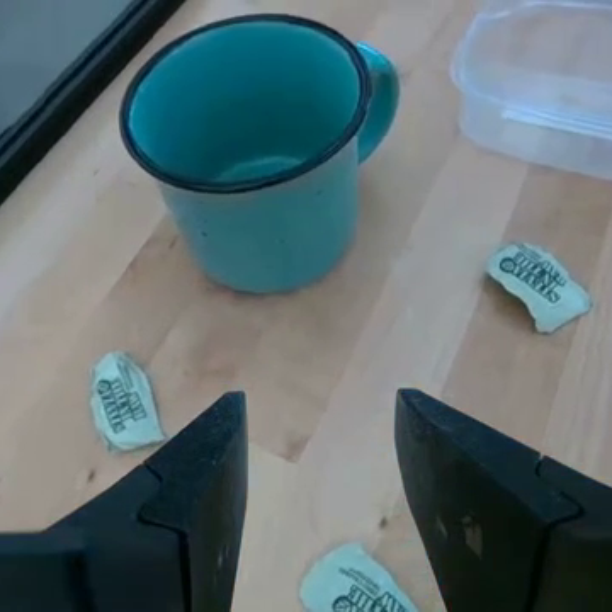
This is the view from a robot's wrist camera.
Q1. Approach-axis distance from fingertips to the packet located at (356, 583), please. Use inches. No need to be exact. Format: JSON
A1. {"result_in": 3}

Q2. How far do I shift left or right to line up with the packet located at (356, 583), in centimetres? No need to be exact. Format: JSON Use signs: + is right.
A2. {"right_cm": 3}

